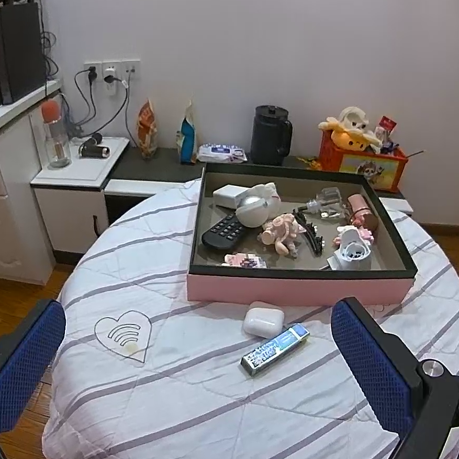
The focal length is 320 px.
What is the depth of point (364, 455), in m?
0.200
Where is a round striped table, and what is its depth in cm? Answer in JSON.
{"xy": [203, 413], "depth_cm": 25.3}
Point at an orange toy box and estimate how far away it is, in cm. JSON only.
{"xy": [362, 159], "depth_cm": 108.0}
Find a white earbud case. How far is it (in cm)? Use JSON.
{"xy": [261, 318], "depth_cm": 32.5}
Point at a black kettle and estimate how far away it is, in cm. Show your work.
Pixel: (269, 135)
Edge pixels: (251, 133), (291, 138)
Span in the image = √((291 - 251)² + (138 - 133)²) = 40 px
Actual span ≈ 15.6 cm
Distance from the camera = focal length × actual span / span in the image = 320 × 15.6 / 40 = 124.8 cm
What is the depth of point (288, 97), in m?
1.221
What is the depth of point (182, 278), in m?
0.394
